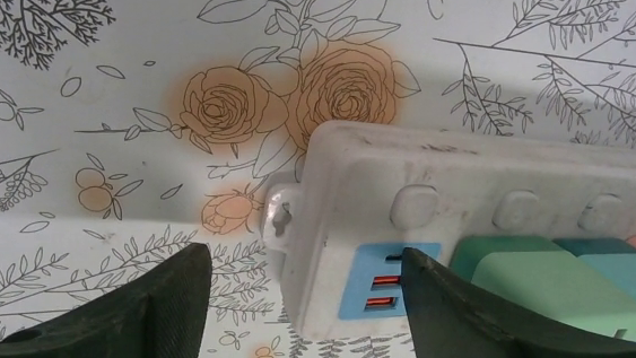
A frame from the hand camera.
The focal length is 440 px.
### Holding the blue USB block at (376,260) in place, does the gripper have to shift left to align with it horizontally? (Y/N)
N

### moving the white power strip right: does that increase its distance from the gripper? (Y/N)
Y

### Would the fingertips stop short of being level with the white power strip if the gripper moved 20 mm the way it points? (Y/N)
N

